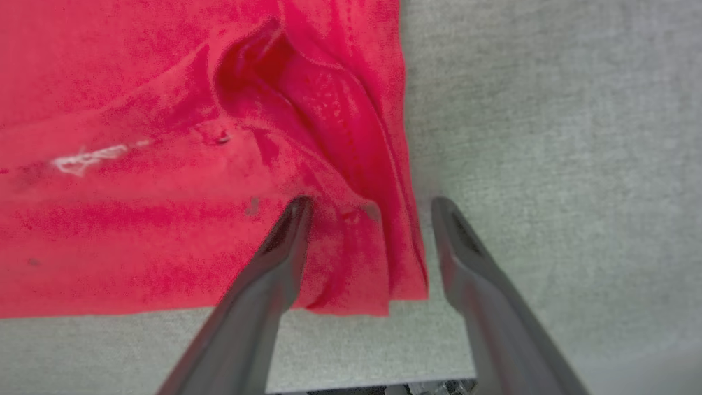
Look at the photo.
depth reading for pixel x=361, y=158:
0.097 m
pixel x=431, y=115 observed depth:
0.098 m
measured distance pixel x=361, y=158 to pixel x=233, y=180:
0.037 m
